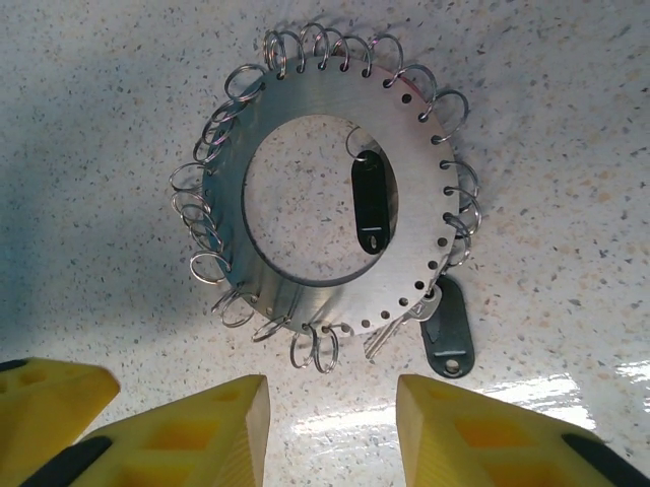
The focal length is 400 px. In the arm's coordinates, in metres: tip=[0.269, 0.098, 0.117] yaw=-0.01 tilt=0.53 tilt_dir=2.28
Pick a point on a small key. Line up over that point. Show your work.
Small key: pixel (425, 306)
Where the gripper would land: (410, 305)
Offset right in the picture: about 0.006 m
Offset up in the picture: about 0.000 m
Picture right, in the arm's axes = (cos(yaw), sin(yaw)) = (cos(-0.01), sin(-0.01)) = (1.000, -0.010)
Picture up, in the arm's axes = (-sin(yaw), cos(yaw)) = (0.010, 1.000)
Move = offset right * picture right + offset up * picture up = 0.006 * (1.000, -0.010) + 0.000 * (0.010, 1.000) = (0.006, 0.000) m
Goal = tip + move = (0.269, 0.098) + (0.006, 0.000) = (0.275, 0.098) m
Distance to move = sqrt(0.006^2 + 0.000^2) = 0.006 m
Lined up before the move (within 0.02 m)? 0.006 < 0.02, so yes
